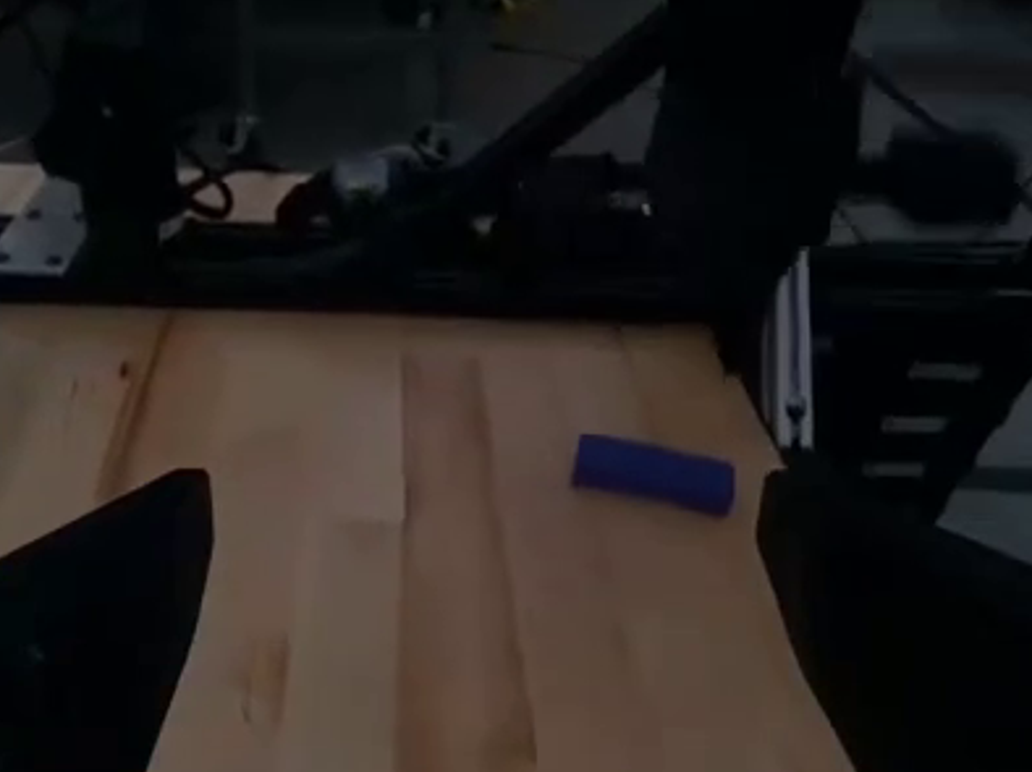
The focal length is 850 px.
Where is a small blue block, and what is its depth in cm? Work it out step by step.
Pixel: (624, 467)
Endpoints: (576, 457), (735, 491)
Apparent size = sqrt((735 - 576)**2 + (491 - 457)**2) = 163 px
Physical size ~ 7.7 cm
Depth = focal length * physical size / apparent size = 850 * 7.7 / 163 = 40.2 cm
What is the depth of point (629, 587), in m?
0.371
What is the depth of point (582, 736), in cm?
31.3
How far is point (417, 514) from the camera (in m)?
0.398
